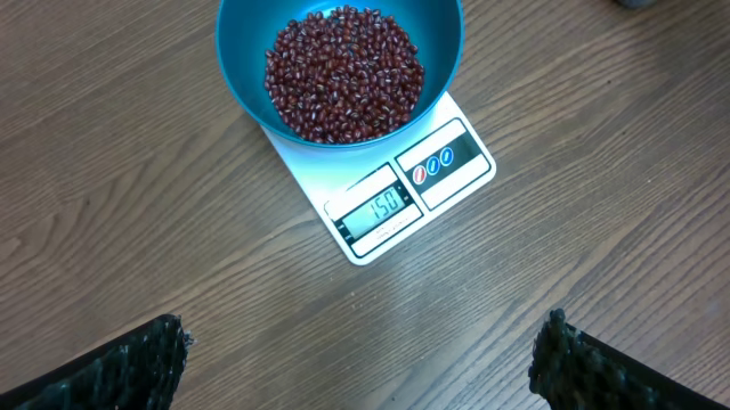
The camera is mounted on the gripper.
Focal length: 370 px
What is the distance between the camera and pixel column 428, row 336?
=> 31.7 centimeters
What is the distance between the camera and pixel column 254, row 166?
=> 33.9 centimeters
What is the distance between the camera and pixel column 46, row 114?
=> 34.8 centimeters
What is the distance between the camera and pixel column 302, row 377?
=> 31.3 centimeters
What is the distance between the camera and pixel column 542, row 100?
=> 34.6 centimeters
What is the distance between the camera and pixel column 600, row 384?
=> 7.4 centimeters
